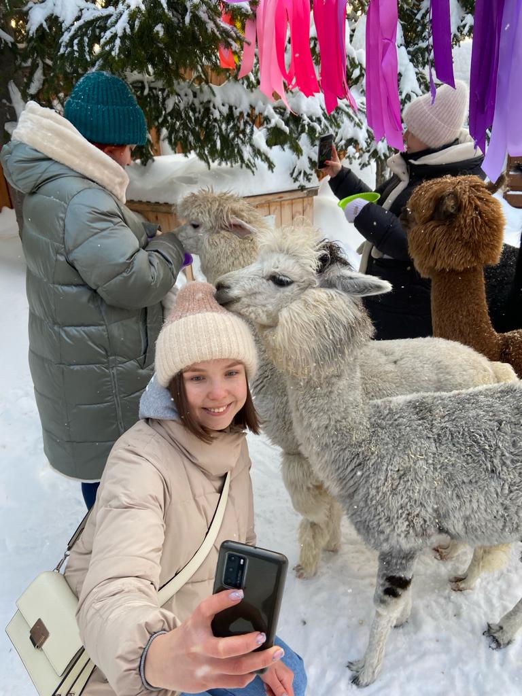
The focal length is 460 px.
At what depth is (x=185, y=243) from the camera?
2.28 metres

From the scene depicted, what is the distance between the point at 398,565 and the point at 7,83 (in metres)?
5.46

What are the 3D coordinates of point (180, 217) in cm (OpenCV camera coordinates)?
(-42, -68, 236)

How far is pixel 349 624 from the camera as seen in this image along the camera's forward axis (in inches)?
83.3

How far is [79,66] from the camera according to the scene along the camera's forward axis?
3.01 m

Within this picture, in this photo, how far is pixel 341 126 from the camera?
16.5 feet

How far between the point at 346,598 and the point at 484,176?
2.50 m

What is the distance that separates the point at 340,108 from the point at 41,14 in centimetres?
293

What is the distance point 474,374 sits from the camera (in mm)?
1911

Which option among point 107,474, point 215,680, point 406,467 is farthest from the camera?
point 406,467

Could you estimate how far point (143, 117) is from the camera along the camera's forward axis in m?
1.95

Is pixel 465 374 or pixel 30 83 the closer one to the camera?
pixel 465 374

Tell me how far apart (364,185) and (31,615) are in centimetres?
289

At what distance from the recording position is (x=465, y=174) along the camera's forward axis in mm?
2387

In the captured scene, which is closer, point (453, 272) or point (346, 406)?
point (346, 406)

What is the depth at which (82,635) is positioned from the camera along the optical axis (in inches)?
33.5

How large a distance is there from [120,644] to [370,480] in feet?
3.39

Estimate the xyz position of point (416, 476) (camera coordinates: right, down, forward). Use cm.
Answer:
(52, 43, 154)

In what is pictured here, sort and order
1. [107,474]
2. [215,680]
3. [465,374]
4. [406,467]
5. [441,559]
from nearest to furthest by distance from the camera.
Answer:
[215,680], [107,474], [406,467], [465,374], [441,559]

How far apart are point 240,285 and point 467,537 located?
1.17m

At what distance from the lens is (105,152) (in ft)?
6.31

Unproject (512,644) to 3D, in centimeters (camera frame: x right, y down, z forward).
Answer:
(107, 126, 195)
